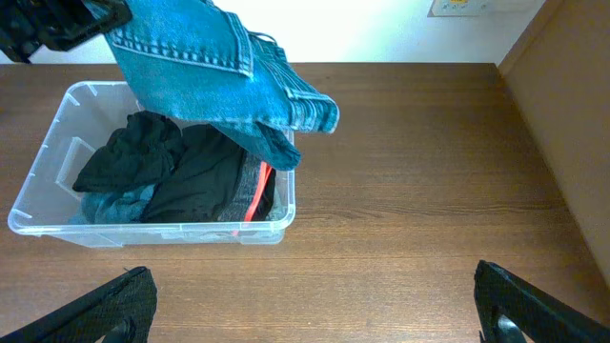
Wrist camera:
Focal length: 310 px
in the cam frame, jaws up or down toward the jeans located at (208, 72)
up

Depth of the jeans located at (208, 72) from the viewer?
261 mm

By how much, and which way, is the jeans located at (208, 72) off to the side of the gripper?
81 mm left

